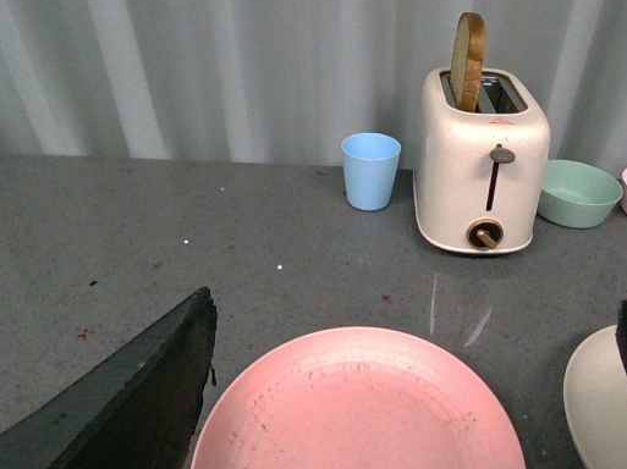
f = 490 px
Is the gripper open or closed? The gripper is open, with its dark fingers spread wide apart.
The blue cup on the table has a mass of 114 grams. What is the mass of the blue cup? 114 grams
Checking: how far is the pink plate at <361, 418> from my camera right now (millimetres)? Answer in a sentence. The z-distance from the camera to the pink plate at <361, 418> is 387 mm.
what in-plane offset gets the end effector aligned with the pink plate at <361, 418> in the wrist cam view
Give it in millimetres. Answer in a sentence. The gripper is lined up with the pink plate at <361, 418> once it moves 17 mm left and 272 mm down.
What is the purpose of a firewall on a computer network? A firewall monitors network traffic and blocks connections that its security rules do not permit.
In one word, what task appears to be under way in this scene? Toasting
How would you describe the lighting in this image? The scene is lit evenly enough for the objects on the table to be seen clearly.
